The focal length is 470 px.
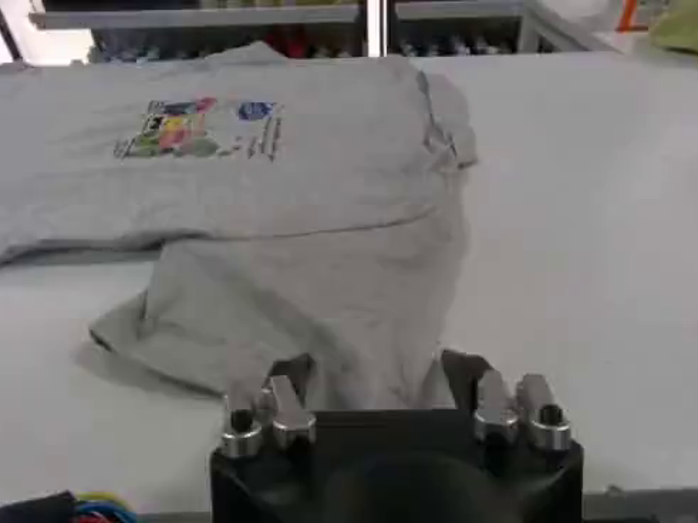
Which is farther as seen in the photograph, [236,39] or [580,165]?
[236,39]

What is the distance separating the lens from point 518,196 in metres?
0.36

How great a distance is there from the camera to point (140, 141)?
459 millimetres

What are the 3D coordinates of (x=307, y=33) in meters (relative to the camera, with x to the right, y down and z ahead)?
(-0.125, -0.703, 1.466)

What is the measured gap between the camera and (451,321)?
10.36 inches

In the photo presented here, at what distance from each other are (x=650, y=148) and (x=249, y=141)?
368mm

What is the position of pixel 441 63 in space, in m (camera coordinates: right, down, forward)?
(0.123, -0.263, 0.623)

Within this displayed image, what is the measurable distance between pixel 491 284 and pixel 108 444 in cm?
21.9

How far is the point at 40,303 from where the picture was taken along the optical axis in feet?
0.96

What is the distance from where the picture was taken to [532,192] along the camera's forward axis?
36.4 cm

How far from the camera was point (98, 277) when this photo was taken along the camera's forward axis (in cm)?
31.2

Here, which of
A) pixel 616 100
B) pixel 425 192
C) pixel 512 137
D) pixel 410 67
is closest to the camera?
pixel 425 192

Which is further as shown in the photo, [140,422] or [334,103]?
[334,103]

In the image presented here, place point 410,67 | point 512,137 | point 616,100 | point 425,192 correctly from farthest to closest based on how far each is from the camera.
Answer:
point 410,67 → point 616,100 → point 512,137 → point 425,192

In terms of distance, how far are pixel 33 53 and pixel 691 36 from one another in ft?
7.55

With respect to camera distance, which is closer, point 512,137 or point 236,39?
point 512,137

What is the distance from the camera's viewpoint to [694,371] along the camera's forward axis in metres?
0.23

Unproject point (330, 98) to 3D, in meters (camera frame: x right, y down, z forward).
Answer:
(-0.020, -0.180, 0.526)

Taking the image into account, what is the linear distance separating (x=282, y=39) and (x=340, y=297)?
1352mm

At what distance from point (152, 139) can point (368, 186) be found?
0.23m

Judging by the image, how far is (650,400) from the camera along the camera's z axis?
21.5 centimetres

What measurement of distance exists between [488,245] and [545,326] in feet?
0.25

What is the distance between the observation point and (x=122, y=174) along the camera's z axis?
407mm
